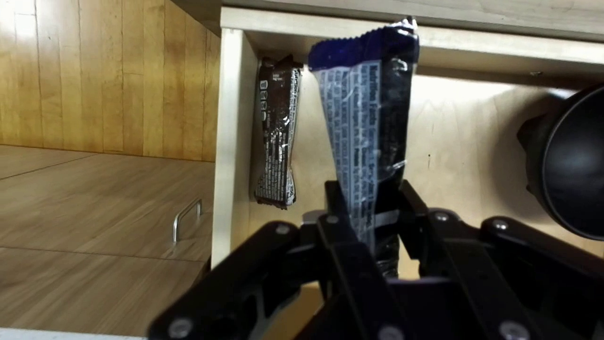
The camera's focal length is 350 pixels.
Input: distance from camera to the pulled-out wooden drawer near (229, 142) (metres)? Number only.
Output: 0.228
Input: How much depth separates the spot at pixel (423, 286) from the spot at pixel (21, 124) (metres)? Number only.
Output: 0.933
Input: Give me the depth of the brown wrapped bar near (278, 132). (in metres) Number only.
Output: 0.290
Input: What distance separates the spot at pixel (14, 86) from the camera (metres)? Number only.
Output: 1.015
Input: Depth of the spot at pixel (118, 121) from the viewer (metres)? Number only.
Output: 1.023
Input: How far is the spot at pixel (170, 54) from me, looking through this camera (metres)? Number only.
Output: 1.000
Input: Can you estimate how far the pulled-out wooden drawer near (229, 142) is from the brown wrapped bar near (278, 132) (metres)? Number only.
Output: 0.069
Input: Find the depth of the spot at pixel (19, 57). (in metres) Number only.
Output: 1.004
